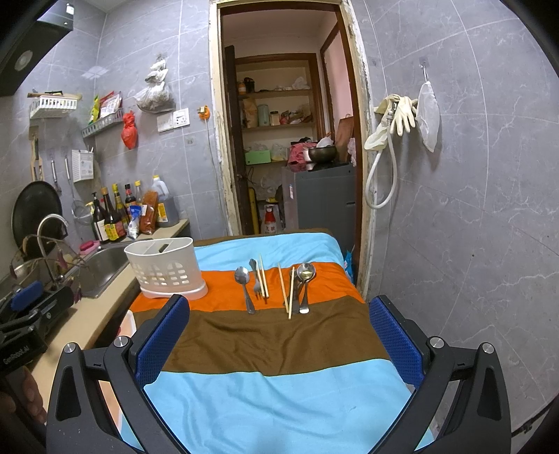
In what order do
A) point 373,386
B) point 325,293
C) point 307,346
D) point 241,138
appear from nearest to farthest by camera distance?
1. point 373,386
2. point 307,346
3. point 325,293
4. point 241,138

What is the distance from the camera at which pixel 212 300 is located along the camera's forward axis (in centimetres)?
43.2

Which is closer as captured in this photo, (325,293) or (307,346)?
(307,346)

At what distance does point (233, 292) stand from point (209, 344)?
0.15 metres

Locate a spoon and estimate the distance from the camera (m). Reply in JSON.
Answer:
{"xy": [243, 280], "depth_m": 0.490}

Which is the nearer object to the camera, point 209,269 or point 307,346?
point 307,346

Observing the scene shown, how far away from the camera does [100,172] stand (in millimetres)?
850

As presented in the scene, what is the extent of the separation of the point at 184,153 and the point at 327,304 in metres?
0.90

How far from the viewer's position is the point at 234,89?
148.1 centimetres

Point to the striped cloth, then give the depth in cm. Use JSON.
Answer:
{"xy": [266, 391], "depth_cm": 22.8}

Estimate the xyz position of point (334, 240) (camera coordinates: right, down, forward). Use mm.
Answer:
(175, 23, 647)

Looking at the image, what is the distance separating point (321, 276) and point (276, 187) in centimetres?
176.1

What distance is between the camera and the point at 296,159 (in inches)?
74.22

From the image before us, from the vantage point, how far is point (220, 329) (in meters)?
0.34

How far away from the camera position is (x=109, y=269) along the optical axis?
2.525ft

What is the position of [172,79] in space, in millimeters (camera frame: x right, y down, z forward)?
(-509, -740, 745)

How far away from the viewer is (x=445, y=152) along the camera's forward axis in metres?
0.55

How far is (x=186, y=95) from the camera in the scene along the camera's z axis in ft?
2.59

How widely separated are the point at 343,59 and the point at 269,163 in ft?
4.25
